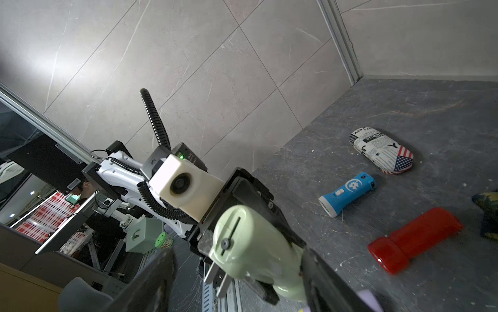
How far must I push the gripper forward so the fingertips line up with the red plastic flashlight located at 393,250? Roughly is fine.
117 mm

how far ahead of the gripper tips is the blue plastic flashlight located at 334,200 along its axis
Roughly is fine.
236 mm

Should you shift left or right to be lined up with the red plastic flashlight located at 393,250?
right

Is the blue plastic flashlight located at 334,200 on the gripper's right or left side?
right

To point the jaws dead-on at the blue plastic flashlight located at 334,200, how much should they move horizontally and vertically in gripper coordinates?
right by 203 mm and down by 161 mm

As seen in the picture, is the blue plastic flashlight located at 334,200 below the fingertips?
no

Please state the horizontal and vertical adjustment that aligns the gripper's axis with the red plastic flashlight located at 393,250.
right by 232 mm and down by 150 mm

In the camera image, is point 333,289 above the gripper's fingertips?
no

